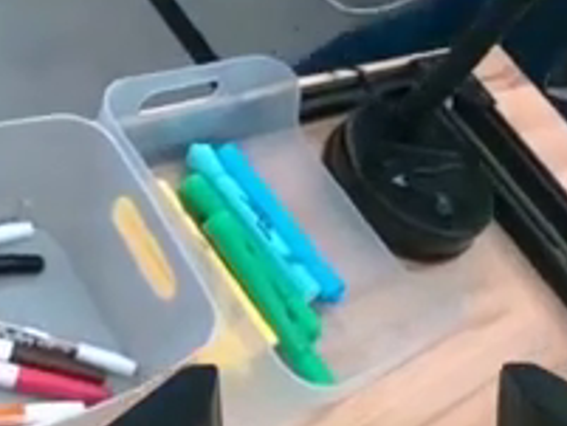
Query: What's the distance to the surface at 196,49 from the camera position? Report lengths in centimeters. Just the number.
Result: 209
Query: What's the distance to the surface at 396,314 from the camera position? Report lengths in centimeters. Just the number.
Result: 58
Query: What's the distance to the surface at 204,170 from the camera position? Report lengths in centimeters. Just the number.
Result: 56
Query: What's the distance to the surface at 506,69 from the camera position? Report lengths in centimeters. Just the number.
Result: 84
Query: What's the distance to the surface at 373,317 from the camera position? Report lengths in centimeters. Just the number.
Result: 57
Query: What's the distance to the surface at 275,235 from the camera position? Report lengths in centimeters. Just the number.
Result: 55
